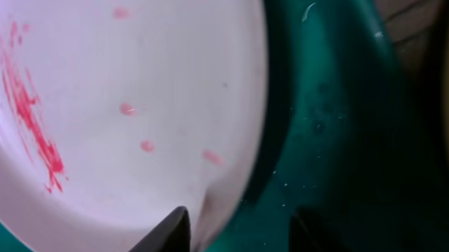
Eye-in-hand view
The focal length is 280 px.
<question>Horizontal direction for moving the tray at (334, 123) to the white plate at (115, 98)? (left/right)
(A) left
(B) right</question>
<answer>A</answer>
<question>i'm wondering: would 5.2 cm forward leave the fingertips short of the white plate at (115, 98)?
(A) No
(B) Yes</question>
<answer>A</answer>
